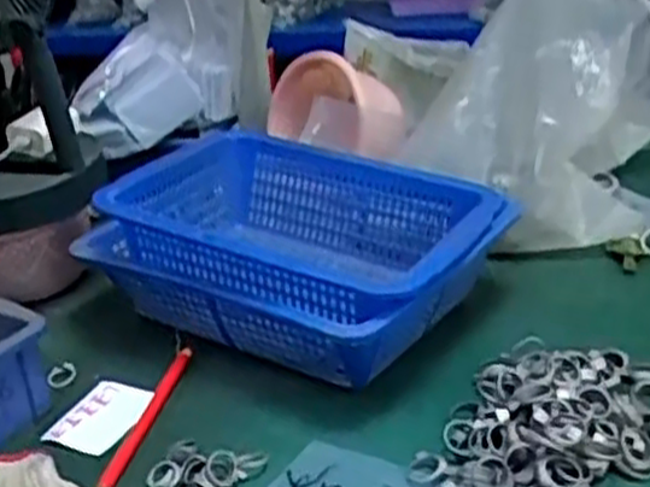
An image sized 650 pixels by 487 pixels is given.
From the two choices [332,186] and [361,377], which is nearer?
[361,377]

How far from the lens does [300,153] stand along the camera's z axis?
830mm

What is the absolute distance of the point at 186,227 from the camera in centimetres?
66.2

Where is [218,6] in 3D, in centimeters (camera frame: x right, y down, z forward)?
(-11.7, -26.2, 101.3)

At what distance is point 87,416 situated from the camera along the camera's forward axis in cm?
65.3

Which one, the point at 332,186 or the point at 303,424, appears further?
the point at 332,186

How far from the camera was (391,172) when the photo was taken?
2.580 feet

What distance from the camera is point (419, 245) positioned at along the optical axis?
76.9cm

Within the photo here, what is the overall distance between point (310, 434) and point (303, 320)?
0.075 metres

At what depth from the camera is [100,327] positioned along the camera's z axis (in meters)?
0.794

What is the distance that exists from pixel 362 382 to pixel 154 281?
7.24 inches

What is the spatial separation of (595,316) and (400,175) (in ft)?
0.631

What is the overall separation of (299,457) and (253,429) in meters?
0.045

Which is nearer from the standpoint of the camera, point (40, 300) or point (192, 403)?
point (192, 403)

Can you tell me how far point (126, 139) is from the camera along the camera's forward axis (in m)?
0.982

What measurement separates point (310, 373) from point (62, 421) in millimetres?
180

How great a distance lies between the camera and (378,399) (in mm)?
638

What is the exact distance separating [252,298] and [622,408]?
0.254m

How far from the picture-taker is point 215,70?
1001mm

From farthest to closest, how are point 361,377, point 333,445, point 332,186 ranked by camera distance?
point 332,186, point 361,377, point 333,445

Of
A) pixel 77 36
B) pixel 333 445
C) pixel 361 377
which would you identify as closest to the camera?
pixel 333 445

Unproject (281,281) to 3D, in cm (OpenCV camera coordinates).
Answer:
(-3.0, 2.6, 63.2)

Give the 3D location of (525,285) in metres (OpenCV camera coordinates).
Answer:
(0.164, 0.034, 0.761)
